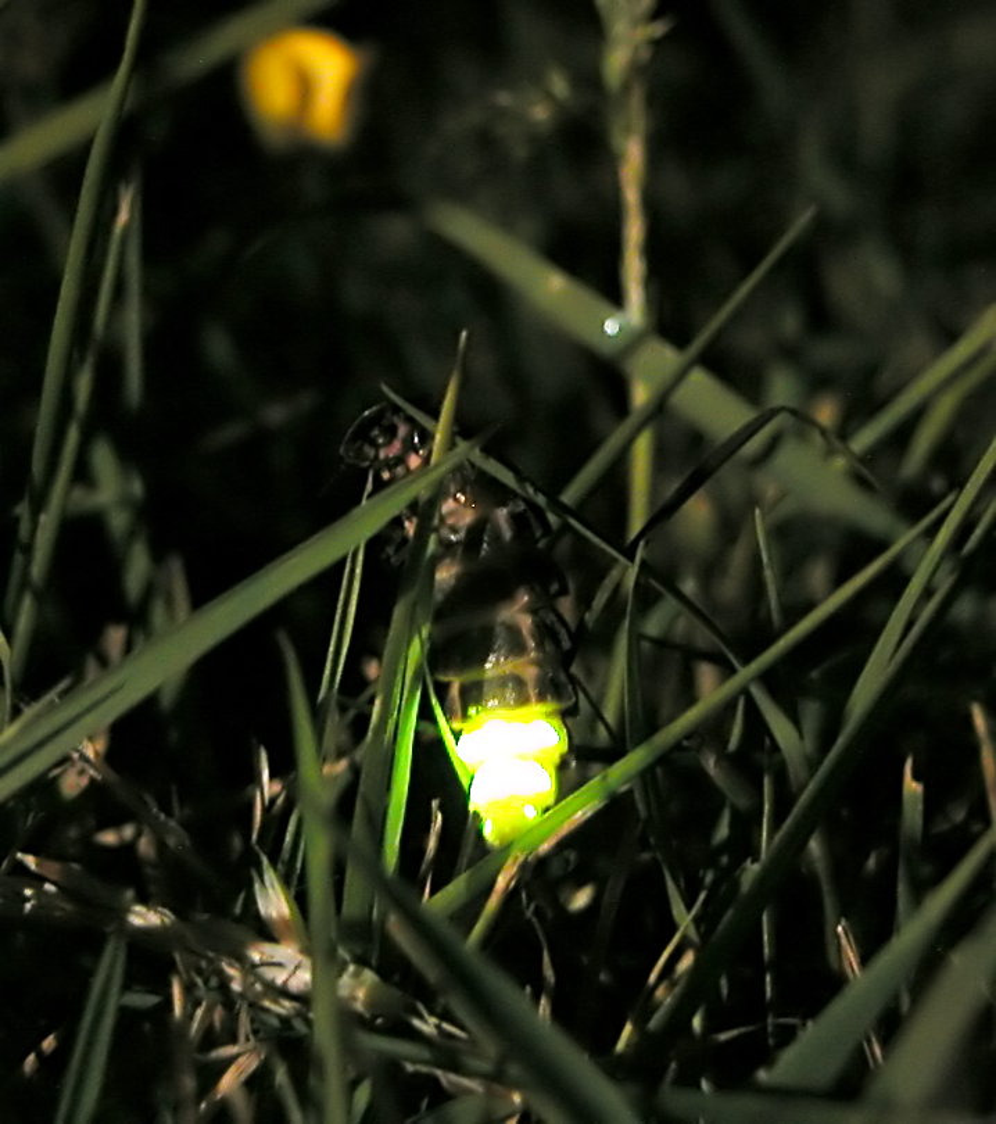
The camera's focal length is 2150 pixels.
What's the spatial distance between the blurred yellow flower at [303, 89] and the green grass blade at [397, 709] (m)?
approx. 0.074 m
